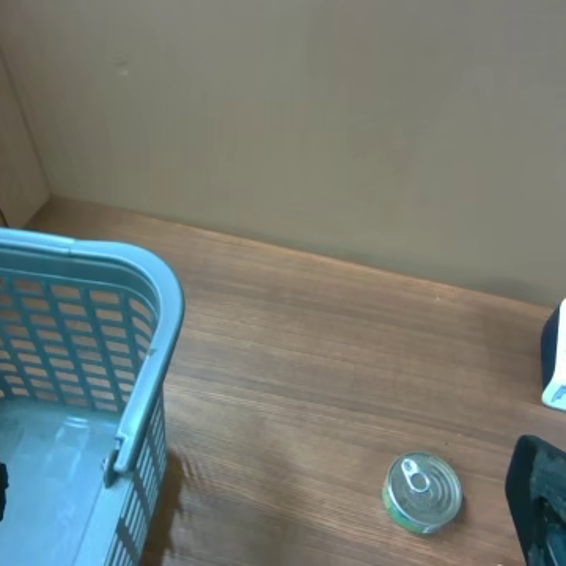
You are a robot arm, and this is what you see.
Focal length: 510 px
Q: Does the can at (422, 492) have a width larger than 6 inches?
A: no
